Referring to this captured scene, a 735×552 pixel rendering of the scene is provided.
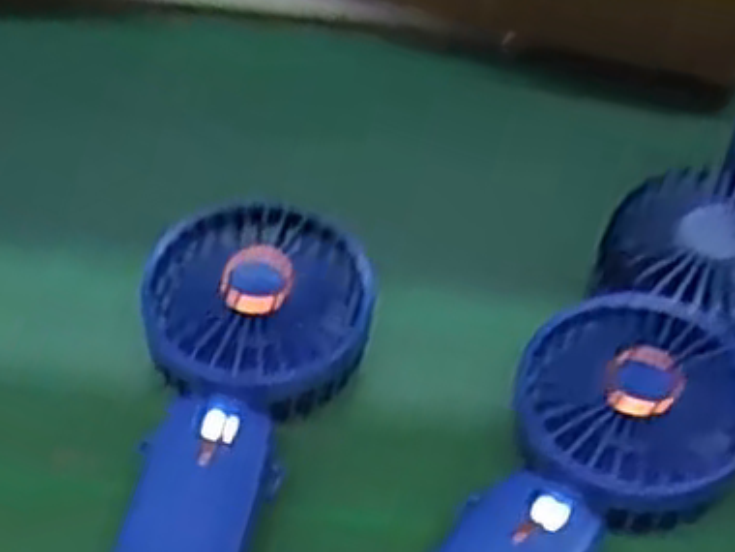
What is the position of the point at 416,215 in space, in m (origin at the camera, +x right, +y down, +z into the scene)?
(0.023, -0.028, 0.621)

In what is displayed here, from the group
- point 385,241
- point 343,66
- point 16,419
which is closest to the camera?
point 16,419

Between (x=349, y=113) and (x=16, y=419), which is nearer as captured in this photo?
(x=16, y=419)

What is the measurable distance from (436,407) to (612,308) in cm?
8.0

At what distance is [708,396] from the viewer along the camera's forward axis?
1.587 feet

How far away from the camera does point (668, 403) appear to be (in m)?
0.48

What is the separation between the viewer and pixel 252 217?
0.53 m

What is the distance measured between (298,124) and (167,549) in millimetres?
270

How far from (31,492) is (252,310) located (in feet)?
0.37

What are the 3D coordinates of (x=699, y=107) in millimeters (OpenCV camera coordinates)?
(160, -81, 654)

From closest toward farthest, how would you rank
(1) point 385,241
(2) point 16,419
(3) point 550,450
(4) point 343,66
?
(3) point 550,450 → (2) point 16,419 → (1) point 385,241 → (4) point 343,66

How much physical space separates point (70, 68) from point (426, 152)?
0.19 m

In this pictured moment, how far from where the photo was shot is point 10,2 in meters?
0.69

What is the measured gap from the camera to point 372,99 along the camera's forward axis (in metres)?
0.67

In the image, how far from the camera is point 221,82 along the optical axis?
2.233 feet

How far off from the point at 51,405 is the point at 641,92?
1.060ft

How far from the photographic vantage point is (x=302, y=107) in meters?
0.67

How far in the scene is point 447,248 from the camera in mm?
601

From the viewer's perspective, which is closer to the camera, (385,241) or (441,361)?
(441,361)

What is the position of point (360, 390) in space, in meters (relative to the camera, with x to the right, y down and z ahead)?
(-0.003, 0.046, 0.535)

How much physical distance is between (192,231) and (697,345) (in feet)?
0.66

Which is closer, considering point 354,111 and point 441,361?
point 441,361

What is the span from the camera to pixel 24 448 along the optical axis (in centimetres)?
52.3
